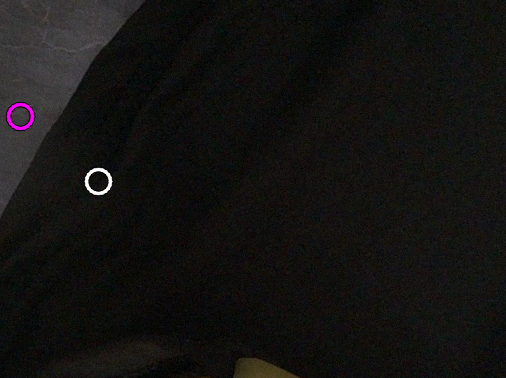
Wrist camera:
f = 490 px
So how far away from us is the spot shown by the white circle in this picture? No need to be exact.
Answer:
The depth is 14 cm.
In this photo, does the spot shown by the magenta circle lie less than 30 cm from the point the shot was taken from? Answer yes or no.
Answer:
yes
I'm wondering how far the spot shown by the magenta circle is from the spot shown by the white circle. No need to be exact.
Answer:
It comes to 3 cm.
